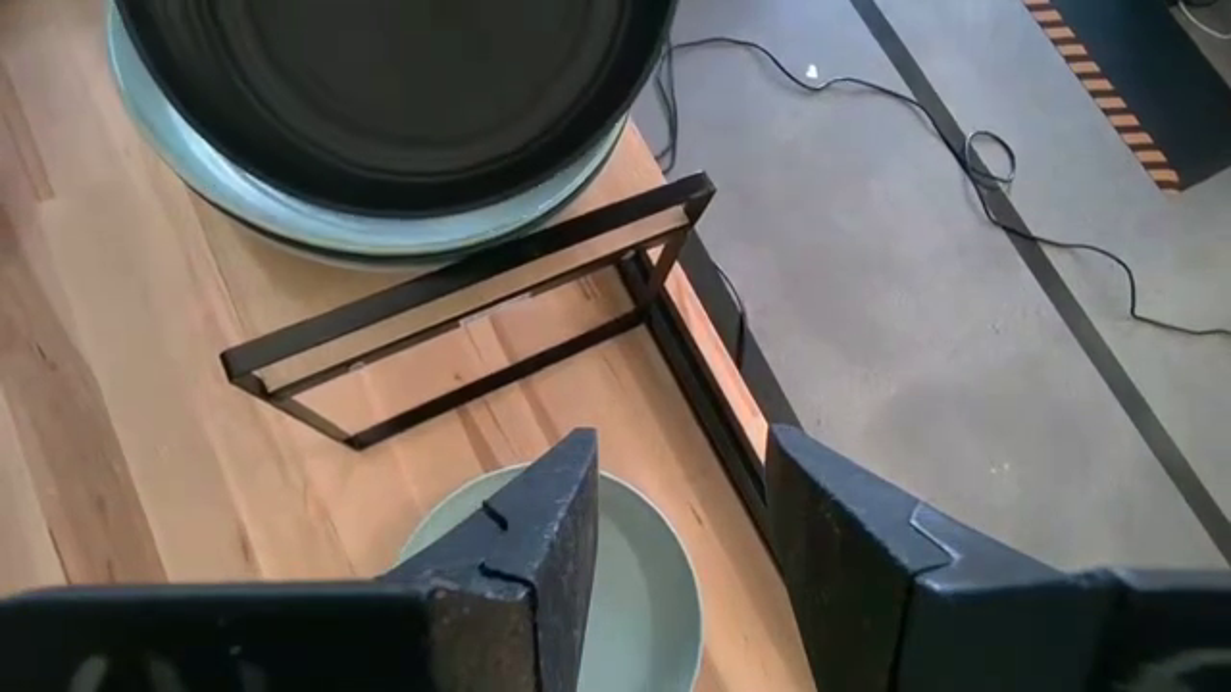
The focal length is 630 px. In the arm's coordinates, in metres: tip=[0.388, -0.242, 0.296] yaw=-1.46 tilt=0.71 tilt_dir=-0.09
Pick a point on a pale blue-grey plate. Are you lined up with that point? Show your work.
Pale blue-grey plate: at (643, 627)
Going straight down, the gripper lands at: (562, 533)
Offset right in the picture ≈ 0.052 m
Offset up in the picture ≈ -0.055 m
Picture right, in the arm's axes = (cos(yaw), sin(yaw)) = (cos(-1.46), sin(-1.46)) = (0.111, -0.994)
Picture up, in the arm's axes = (-sin(yaw), cos(yaw)) = (0.994, 0.111)
Move = offset right × picture right + offset up × picture up = 0.052 × (0.111, -0.994) + (-0.055) × (0.994, 0.111) = (-0.049, -0.058) m
New position = tip + move = (0.388, -0.242) + (-0.049, -0.058) = (0.339, -0.300) m
Distance to move = √((-0.049)² + (-0.058)²) = 0.076 m
Lined up (within 0.02 m)? 0.076 ≥ 0.02, so no
